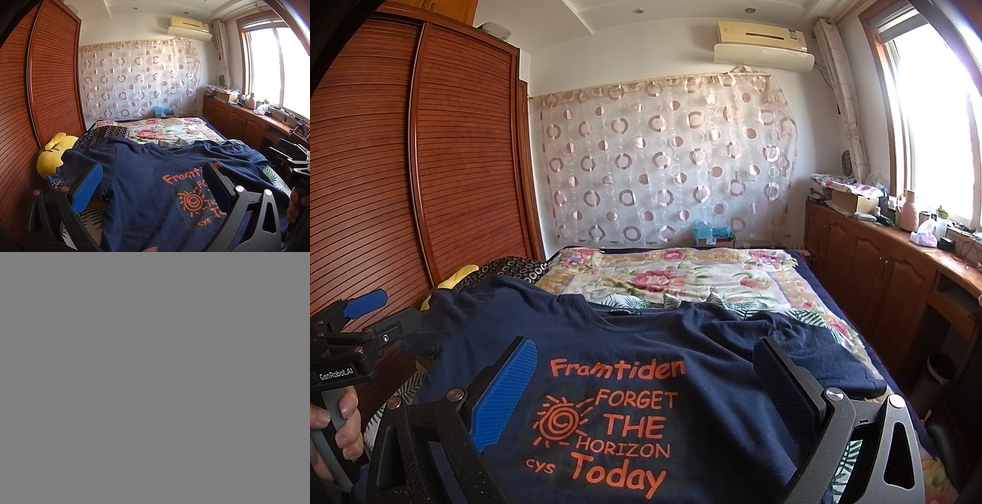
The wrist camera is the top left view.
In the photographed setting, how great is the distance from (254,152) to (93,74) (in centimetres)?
231.1

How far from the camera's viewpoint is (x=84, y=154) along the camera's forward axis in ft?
0.973

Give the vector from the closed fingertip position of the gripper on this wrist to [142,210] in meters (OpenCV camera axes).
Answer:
(-0.022, 0.143, 0.096)

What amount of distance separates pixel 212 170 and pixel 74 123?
4.132ft

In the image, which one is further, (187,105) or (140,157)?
(187,105)

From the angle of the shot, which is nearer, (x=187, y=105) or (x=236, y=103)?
(x=236, y=103)

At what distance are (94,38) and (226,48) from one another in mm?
2438

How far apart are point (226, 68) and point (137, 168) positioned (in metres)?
2.306

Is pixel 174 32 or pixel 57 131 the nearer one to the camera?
pixel 57 131

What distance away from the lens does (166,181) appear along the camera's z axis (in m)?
0.311

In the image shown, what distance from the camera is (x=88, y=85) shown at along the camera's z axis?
6.029 ft

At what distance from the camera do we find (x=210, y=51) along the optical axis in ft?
6.009

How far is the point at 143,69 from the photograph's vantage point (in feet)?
6.160

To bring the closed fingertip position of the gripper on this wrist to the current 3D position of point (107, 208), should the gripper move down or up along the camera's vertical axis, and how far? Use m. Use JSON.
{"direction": "down", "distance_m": 0.111}

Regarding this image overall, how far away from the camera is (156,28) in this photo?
159.5cm

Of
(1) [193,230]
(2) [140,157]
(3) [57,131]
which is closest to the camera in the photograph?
(1) [193,230]

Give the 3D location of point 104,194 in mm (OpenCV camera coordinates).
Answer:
(-90, 121, 192)

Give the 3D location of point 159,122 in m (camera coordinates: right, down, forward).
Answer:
(0.093, -0.102, 1.470)

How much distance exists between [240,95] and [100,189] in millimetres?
2185

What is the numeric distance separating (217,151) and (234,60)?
83.17 inches

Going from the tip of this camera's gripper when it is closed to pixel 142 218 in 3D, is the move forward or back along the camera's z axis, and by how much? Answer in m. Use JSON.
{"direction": "forward", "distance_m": 0.076}

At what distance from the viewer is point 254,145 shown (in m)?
1.063

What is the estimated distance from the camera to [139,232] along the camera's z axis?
17.3 cm

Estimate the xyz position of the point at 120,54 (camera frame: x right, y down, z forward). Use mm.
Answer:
(-545, -1323, 1718)

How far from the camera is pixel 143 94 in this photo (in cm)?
204.4

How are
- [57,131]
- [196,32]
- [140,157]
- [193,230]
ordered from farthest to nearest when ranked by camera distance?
[196,32]
[57,131]
[140,157]
[193,230]

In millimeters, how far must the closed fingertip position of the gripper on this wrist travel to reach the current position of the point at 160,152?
300
